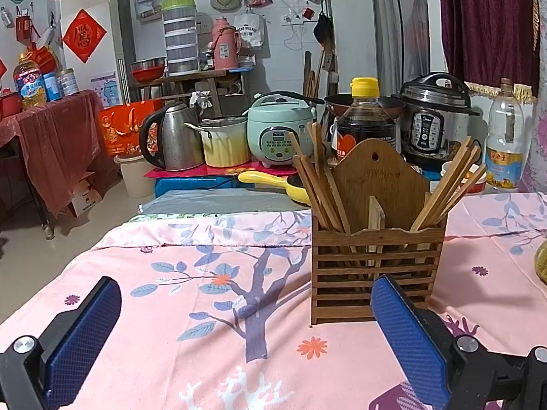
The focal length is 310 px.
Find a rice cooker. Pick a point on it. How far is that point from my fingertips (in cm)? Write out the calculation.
Where the fingertips would meet: at (247, 273), depth ≈ 13.1 cm
Rice cooker: at (278, 115), depth ≈ 88.5 cm
Forward = object depth - fingertip depth = 88.5 - 13.1 = 75.4 cm
Right of the fingertips ≈ 8.8 cm
Down from the fingertips ≈ -25.7 cm
Straight-line distance = sqrt(forward^2 + right^2 + down^2) = sqrt(75.4^2 + 8.8^2 + (-25.7)^2) = 80.1 cm
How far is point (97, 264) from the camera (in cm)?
48.2
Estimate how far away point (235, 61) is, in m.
2.003
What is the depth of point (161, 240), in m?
0.552
